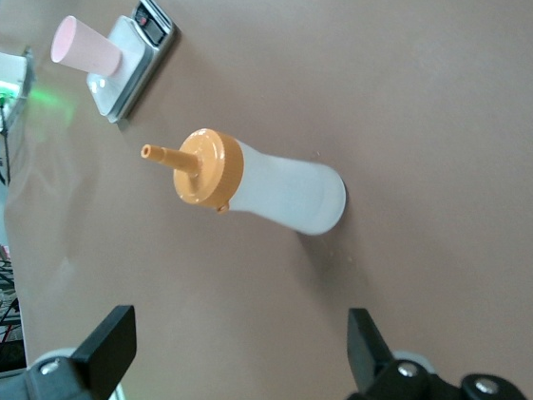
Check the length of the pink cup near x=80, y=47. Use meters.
0.109 meters
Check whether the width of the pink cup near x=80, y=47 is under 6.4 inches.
Yep
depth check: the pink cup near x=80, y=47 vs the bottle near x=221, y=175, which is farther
The pink cup
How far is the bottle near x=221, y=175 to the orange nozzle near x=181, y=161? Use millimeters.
28 millimeters
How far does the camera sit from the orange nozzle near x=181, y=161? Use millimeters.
238 millimeters
